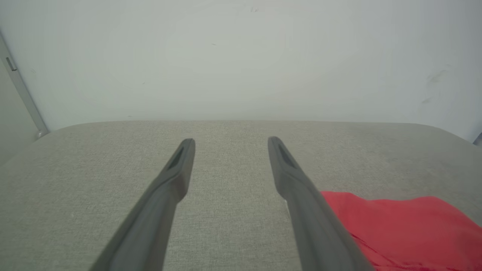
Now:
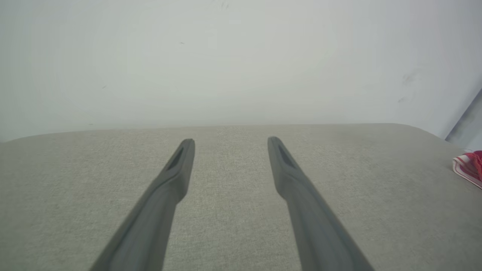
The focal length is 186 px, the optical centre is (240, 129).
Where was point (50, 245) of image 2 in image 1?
[119, 206]
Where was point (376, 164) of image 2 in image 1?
[395, 158]
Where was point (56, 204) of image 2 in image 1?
[119, 176]
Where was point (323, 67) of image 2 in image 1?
[345, 67]
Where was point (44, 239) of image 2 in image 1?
[113, 201]
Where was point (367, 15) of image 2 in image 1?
[391, 17]
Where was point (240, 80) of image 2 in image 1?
[265, 78]
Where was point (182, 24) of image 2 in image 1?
[215, 27]
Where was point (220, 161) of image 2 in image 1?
[250, 149]
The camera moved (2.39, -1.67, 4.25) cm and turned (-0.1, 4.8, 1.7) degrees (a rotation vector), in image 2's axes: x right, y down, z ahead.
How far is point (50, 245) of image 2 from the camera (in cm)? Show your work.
Match in image 1: (119, 206)
Lens distortion: too large to triangulate
Depth ≈ 17.6 cm
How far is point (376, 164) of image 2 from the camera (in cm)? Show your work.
Match in image 1: (395, 158)
Lens distortion: small
With the camera's turn undone = (395, 158) rotated by (0.1, -4.8, -1.7) degrees = (371, 152)
Shift in y = 152 − 164 = -12 px
Pixels from centre = 152 − 129 = 23 px
Depth = (focal length × move down − pixels from centre × move ahead) ÷ shift = (186 × (-1.67) − 23 × 4.25) ÷ (-12) = (-310.62 − 97.75) ÷ (-12) = -408.37 ÷ (-12) = 34.0 cm
